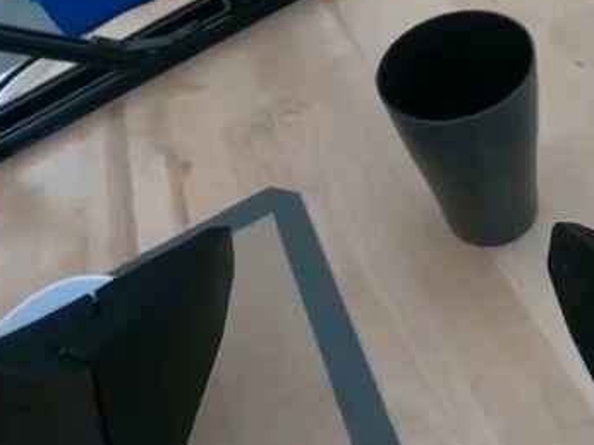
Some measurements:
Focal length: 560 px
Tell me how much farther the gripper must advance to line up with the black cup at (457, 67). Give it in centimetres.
Counting only the direction the gripper points, the black cup at (457, 67) is ahead of the jaw tips by 20.8 centimetres.
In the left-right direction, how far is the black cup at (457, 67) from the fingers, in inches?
The TCP must translate sideways to align with the black cup at (457, 67), by 2.2 inches right.
